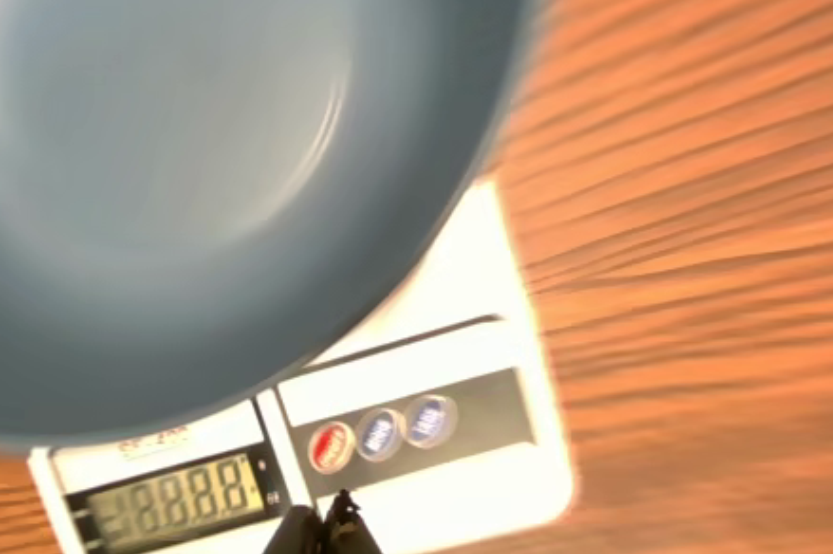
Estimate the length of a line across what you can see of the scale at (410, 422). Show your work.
Actual size: about 15.2 cm
Edge pixels: (42, 499), (539, 345)
Apparent size = sqrt((539 - 42)^2 + (499 - 345)^2) = 520 px
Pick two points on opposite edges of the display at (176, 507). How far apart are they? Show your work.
Actual size: about 1.9 cm
Edge pixels: (167, 473), (183, 531)
Apparent size = sqrt((183 - 167)^2 + (531 - 473)^2) = 60 px
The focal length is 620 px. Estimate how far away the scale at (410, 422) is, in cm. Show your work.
Distance = focal length * actual size / apparent size = 620 * 15.2 / 520 = 18.1 cm
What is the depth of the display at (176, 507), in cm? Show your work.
Distance = focal length * actual size / apparent size = 620 * 1.9 / 60 = 19.6 cm
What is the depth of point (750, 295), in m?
0.178
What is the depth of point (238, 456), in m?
0.178
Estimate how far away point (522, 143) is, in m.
0.184
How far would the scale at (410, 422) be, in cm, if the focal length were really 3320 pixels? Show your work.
Distance = focal length * actual size / apparent size = 3320 * 15.2 / 520 = 97.0 cm
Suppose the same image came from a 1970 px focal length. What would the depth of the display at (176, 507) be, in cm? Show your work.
Distance = focal length * actual size / apparent size = 1970 * 1.9 / 60 = 62.4 cm
